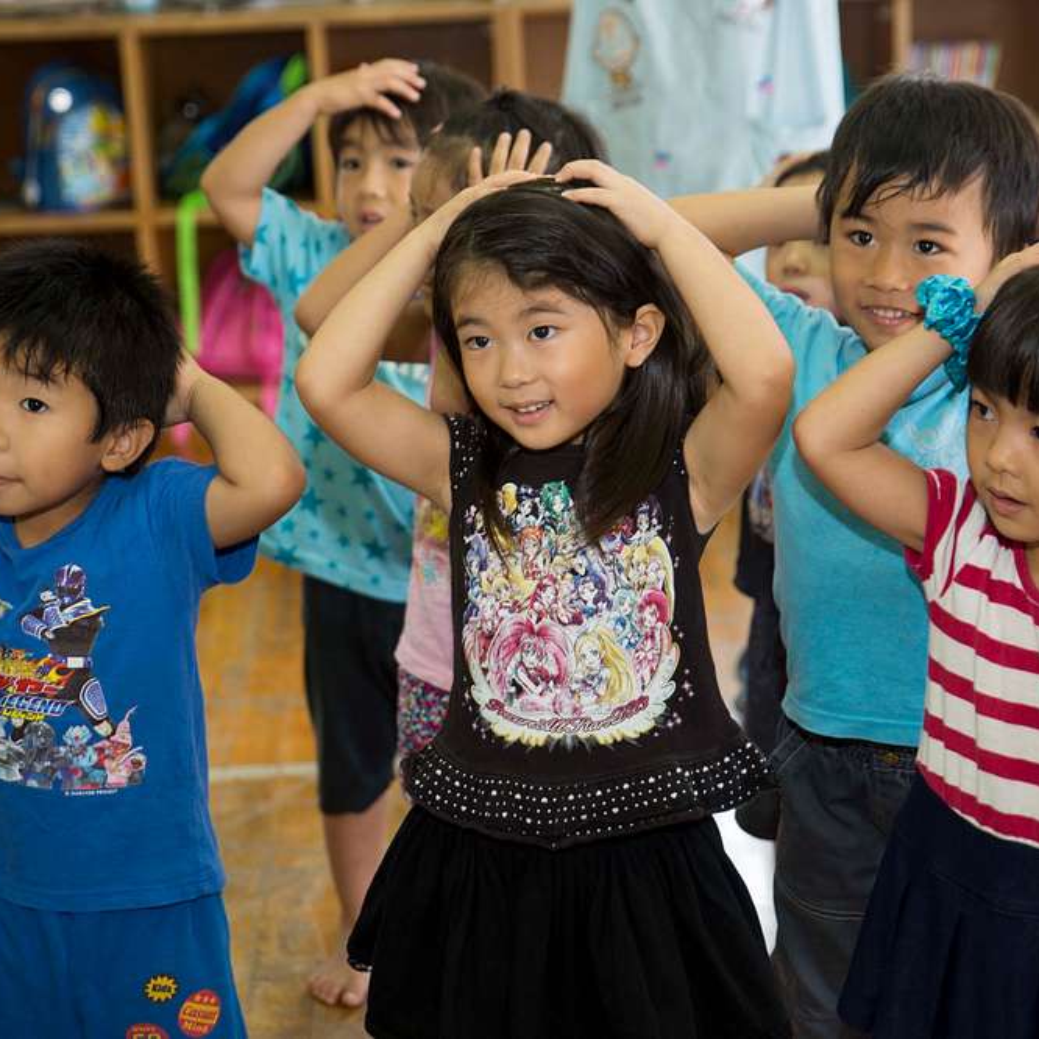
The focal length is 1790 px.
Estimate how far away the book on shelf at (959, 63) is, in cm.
521.1
